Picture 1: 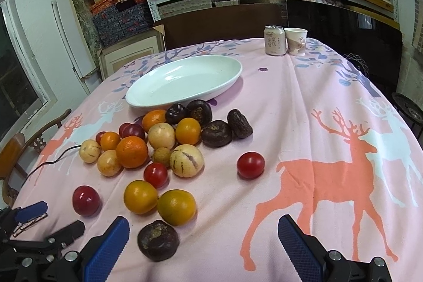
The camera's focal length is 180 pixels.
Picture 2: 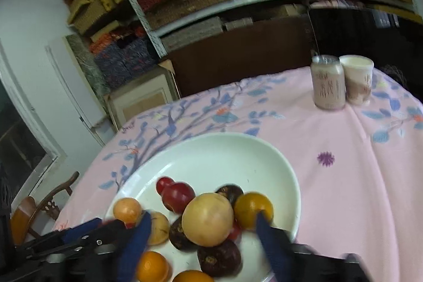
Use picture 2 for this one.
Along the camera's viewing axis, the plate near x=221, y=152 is 27 centimeters out.
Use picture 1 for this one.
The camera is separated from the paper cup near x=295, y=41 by 40 centimeters.
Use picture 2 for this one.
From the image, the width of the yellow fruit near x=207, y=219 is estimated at 4 centimeters.
